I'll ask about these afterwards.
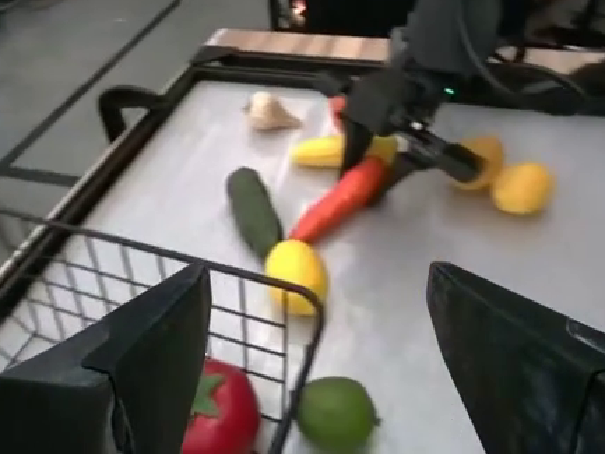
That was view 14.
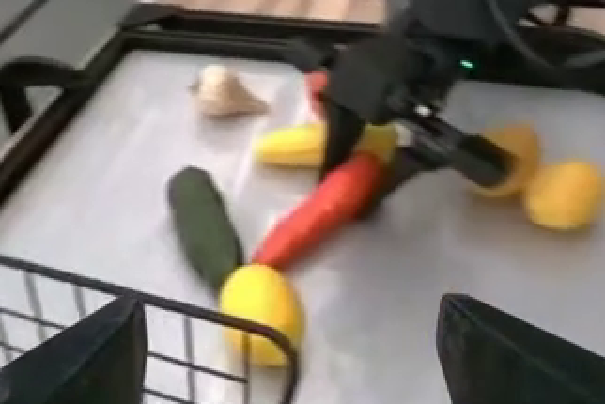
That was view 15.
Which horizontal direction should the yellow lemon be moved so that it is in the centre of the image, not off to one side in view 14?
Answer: left
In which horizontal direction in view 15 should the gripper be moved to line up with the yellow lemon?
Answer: right
